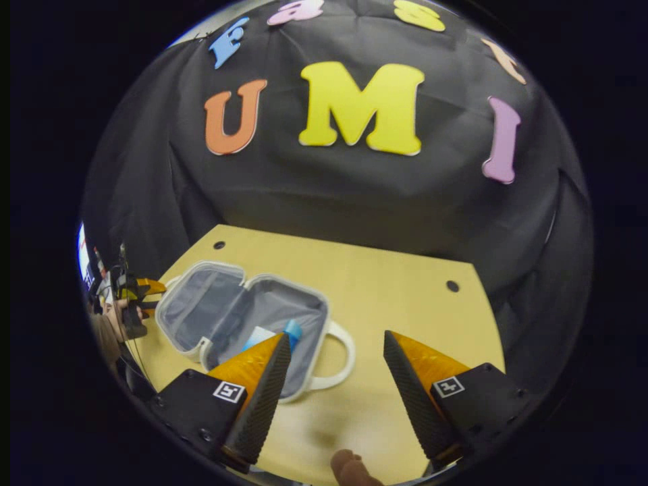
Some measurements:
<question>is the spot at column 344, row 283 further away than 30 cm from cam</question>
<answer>Yes.</answer>
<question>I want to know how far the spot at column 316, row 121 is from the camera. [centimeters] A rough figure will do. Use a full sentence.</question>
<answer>Measured from the camera, the spot at column 316, row 121 is 56 cm away.</answer>
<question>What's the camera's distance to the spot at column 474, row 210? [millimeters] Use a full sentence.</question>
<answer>In this image, the depth of the spot at column 474, row 210 is roughly 563 mm.</answer>
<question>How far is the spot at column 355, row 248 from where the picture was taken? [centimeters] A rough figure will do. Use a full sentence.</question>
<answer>In camera coordinates, the spot at column 355, row 248 has a depth of 72 cm.</answer>
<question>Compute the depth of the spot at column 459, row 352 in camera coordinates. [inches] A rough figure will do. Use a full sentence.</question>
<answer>From where the picture was taken, the spot at column 459, row 352 is about 14 in away.</answer>
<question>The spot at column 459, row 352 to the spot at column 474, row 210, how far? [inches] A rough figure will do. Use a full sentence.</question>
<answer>The 3D distance between the spot at column 459, row 352 and the spot at column 474, row 210 comes to 18 in.</answer>
